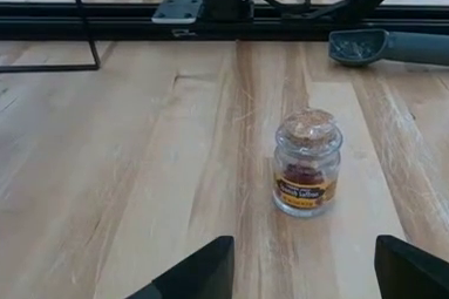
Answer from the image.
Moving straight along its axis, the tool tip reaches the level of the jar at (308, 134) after 0.116 metres.
